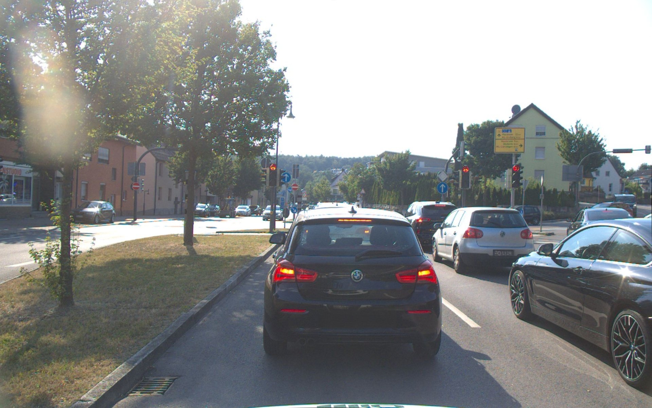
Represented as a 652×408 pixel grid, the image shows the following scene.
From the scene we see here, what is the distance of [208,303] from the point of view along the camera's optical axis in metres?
7.62

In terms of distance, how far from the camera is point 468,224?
12.4 meters

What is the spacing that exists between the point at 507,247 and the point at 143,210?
5487 centimetres

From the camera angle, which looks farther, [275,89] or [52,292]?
[275,89]

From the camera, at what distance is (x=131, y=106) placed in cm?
717

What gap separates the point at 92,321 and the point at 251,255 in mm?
8241

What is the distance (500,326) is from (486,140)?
4848 centimetres

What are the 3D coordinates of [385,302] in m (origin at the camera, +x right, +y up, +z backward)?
(0.47, -0.85, -4.80)

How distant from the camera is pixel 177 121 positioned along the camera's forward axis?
1670cm

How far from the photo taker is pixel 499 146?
28323mm

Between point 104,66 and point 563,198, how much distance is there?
186 feet

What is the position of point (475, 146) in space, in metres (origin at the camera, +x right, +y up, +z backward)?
(14.00, 5.03, -53.18)

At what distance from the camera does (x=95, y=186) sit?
46719mm

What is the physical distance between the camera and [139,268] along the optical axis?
38.1 ft

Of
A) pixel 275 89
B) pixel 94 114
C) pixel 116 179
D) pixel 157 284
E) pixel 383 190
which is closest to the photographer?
pixel 94 114

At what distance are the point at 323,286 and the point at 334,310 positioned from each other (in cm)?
31

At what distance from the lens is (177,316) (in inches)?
265

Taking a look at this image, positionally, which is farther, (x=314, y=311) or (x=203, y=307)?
(x=203, y=307)

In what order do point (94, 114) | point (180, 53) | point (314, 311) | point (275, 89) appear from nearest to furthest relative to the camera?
point (314, 311)
point (94, 114)
point (180, 53)
point (275, 89)

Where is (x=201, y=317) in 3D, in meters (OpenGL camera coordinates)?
(-1.66, -1.42, -7.01)

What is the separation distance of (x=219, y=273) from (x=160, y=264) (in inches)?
92.2

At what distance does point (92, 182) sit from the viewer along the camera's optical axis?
4600 cm

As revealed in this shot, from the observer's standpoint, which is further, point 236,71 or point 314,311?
point 236,71
